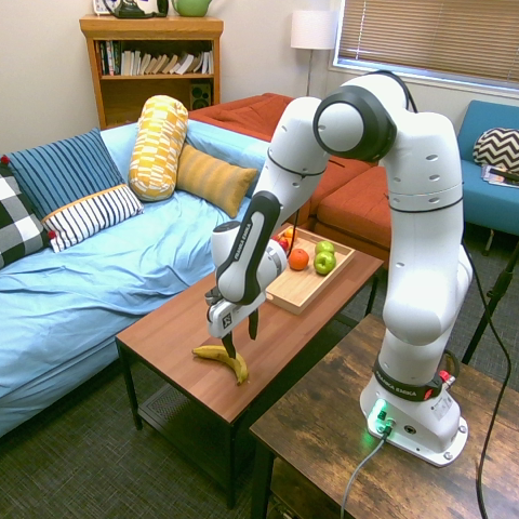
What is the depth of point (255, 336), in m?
1.137
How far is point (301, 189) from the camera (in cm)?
76.4
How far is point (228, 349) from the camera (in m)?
1.077
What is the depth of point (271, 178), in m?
0.767
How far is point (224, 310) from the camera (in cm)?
99.2
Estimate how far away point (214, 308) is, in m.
0.985
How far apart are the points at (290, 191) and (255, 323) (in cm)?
46.7
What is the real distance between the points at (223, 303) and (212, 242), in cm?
15.0
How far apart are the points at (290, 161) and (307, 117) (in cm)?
7.7
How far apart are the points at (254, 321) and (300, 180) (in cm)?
47.9
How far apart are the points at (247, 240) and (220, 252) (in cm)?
15.7
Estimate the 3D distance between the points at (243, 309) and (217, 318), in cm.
9.7
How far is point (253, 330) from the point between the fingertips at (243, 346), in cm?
4.9
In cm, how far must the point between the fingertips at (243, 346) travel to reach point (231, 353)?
5.4
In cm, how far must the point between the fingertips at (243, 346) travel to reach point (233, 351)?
5.8
